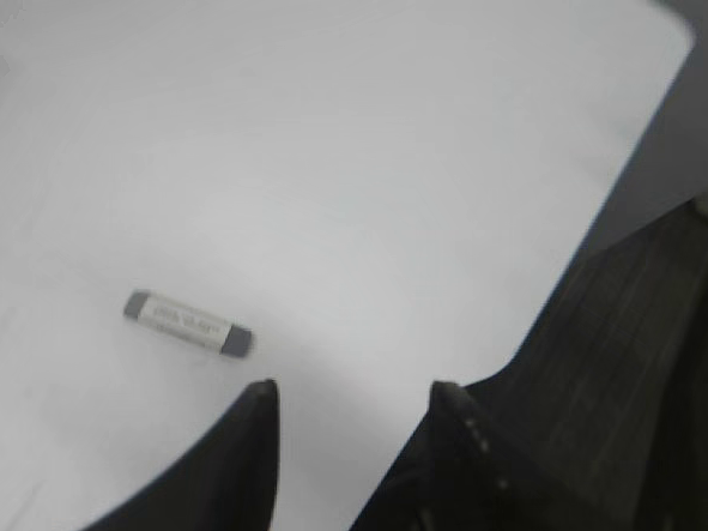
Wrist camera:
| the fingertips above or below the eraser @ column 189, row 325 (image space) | below |
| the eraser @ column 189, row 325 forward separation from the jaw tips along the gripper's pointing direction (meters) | 0.167 |
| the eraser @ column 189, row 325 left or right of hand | left |
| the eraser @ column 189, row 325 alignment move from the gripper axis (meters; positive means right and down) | -0.079, 0.058 |
